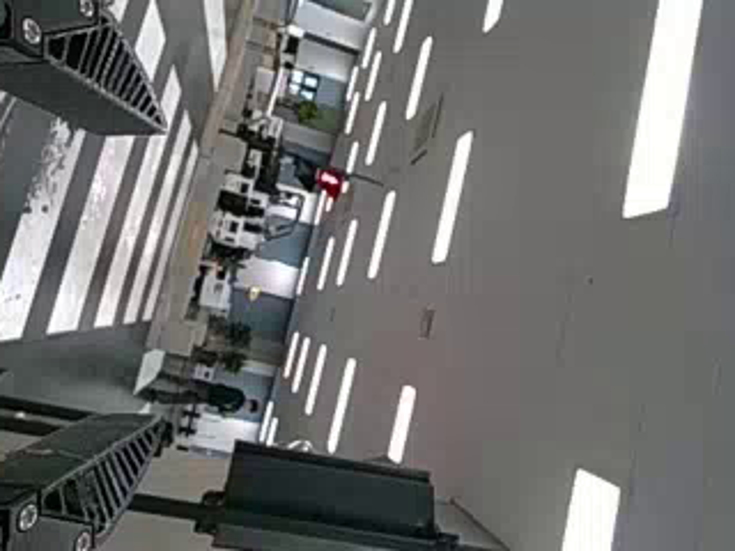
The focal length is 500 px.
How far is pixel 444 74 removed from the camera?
6.103 m

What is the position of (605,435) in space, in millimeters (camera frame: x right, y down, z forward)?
(1015, 684, 2163)

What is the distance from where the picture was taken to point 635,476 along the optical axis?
195.5 centimetres

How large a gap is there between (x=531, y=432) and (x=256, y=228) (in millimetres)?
7966

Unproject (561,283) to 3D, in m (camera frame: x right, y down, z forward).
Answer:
(1.055, 0.043, 2.753)

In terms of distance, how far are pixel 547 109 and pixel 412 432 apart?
2.692 m

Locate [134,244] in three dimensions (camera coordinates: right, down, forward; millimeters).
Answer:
(-2036, -272, 4242)

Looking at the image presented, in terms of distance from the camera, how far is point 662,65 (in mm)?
2407

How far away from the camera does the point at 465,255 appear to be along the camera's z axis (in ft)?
13.426

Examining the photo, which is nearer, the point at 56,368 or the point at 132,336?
the point at 56,368

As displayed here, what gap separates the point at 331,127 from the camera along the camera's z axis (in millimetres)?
12478

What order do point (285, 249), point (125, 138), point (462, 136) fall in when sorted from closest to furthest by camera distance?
1. point (125, 138)
2. point (462, 136)
3. point (285, 249)

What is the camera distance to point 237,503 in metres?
1.518

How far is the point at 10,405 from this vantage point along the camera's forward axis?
2258 millimetres

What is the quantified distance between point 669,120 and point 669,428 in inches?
53.16

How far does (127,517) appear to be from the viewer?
2070mm

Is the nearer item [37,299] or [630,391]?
[630,391]

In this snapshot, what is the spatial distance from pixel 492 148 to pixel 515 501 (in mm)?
2700

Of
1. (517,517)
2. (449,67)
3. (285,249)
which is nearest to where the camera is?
(517,517)

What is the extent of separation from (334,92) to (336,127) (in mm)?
836

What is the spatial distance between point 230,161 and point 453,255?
3675mm

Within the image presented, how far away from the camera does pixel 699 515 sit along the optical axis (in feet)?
5.495

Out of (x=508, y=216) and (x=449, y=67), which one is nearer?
(x=508, y=216)
